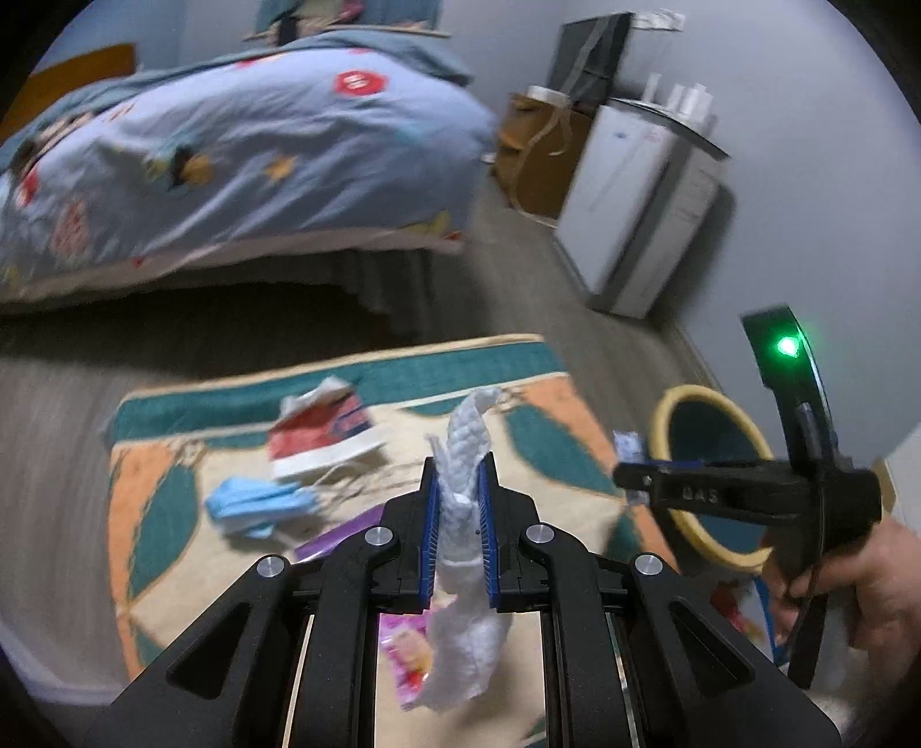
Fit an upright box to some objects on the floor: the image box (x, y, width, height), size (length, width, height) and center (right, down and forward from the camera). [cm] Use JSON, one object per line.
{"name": "blue face mask", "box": [204, 477, 115, 62], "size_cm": [8.9, 4.3, 3.3], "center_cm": [-14.8, 10.4, 22.3]}

